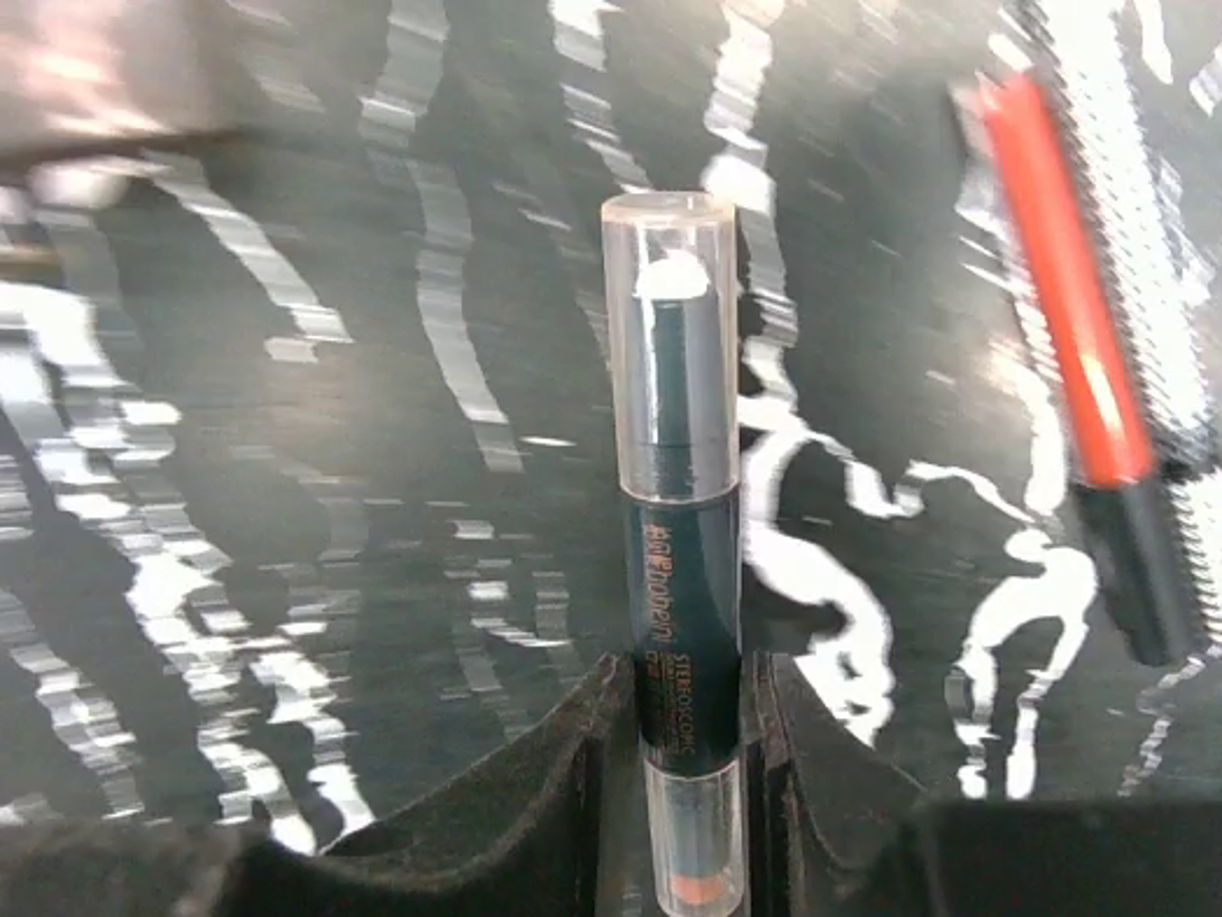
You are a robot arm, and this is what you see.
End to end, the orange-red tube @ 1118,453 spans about 6cm.
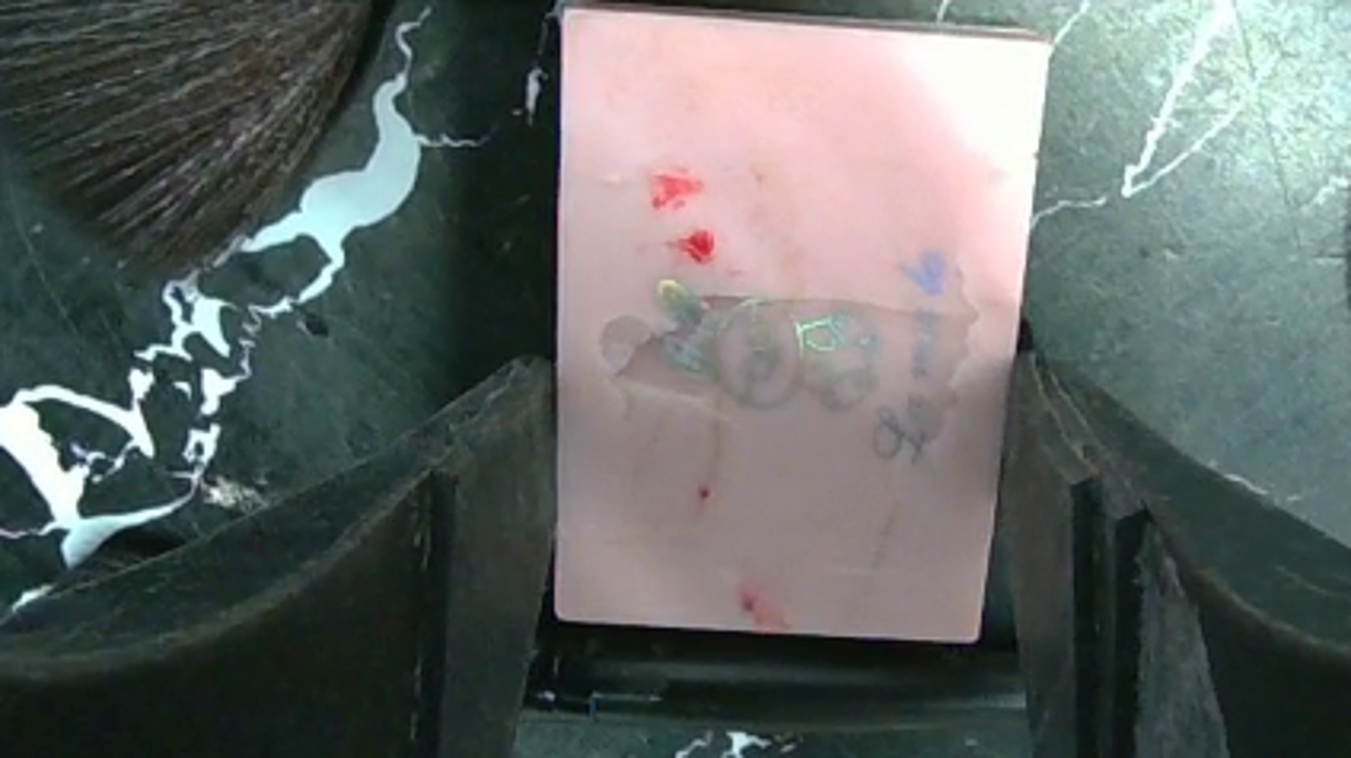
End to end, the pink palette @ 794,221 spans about 7cm.
